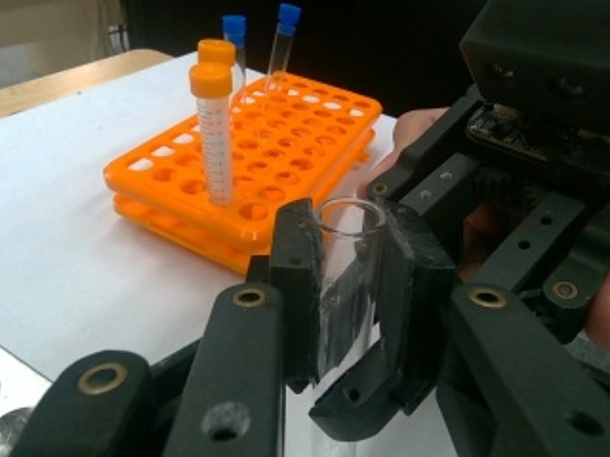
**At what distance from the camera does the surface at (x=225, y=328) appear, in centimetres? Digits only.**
6.5

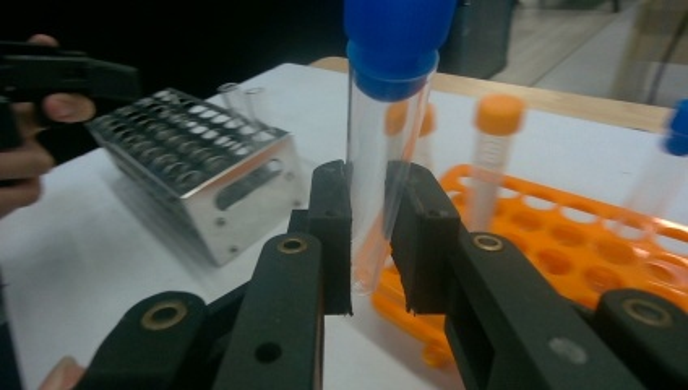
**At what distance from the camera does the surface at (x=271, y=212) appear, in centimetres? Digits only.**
30.6

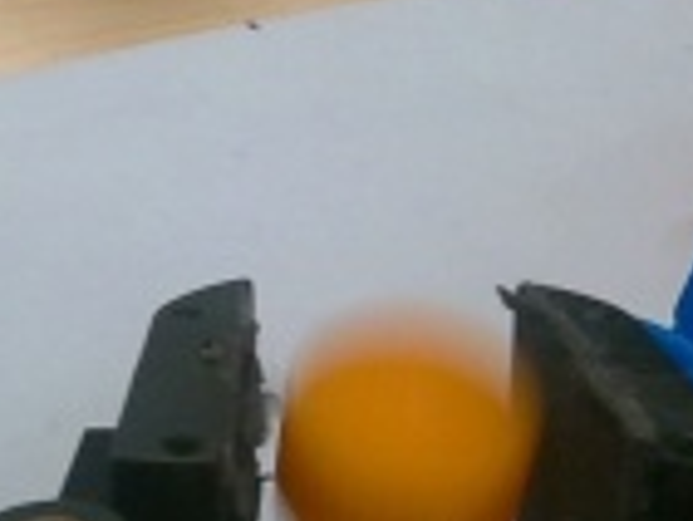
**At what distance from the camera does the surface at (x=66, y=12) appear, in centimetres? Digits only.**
43.9

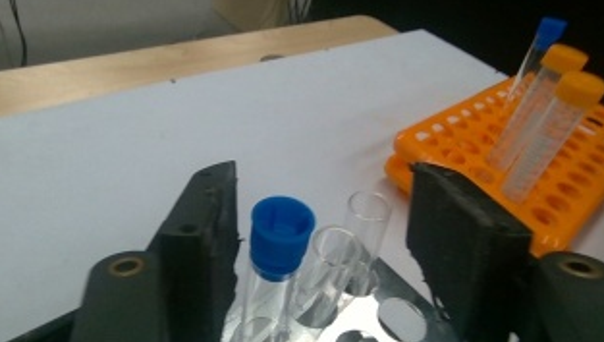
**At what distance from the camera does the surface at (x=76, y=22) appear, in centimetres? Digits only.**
184.5

